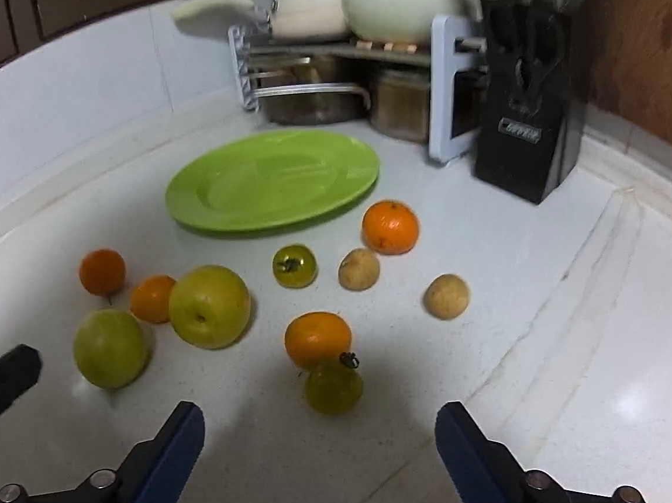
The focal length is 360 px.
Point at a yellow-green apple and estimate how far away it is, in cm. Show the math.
Position in the image: (210, 306)
Endpoints: (168, 307), (252, 307)
Apparent size = 252 - 168 = 84 px
True size ~ 4.9 cm
Distance from the camera = focal length * true size / apparent size = 360 * 4.9 / 84 = 21.0 cm
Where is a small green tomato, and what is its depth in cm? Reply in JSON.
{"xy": [333, 387], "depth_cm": 16.9}
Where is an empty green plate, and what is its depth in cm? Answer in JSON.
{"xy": [274, 180], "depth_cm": 35.8}
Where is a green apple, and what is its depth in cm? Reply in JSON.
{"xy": [112, 349], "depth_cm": 18.2}
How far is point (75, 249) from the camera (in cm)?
32.6
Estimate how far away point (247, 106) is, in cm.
56.3
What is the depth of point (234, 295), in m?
0.20
